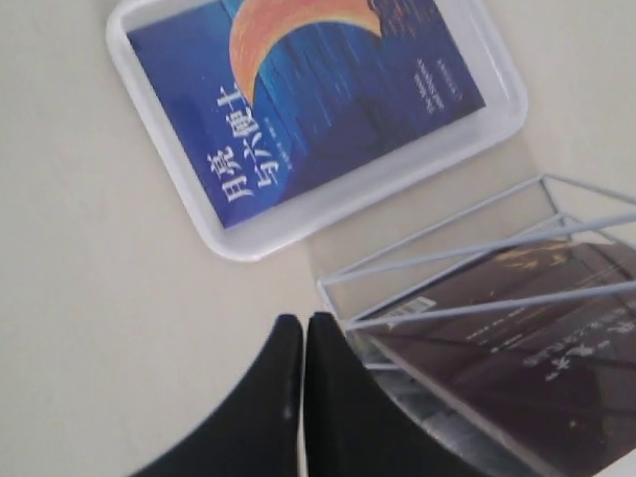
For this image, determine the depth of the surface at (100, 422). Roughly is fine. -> 32 cm.
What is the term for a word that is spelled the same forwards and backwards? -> Such a word is called a palindrome.
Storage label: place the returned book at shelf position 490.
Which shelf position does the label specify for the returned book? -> Shelf position 490.
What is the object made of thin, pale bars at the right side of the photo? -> It is a white wire rack.
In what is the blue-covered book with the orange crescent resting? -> The blue-covered book is resting in a shallow white tray.
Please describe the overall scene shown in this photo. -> A blue book with an orange crescent on its cover lies in a shallow white tray on a pale surface. Beside it is a white wire rack holding a dark, glossy book-like item. The dark tips of a gripper are visible at the bottom edge.
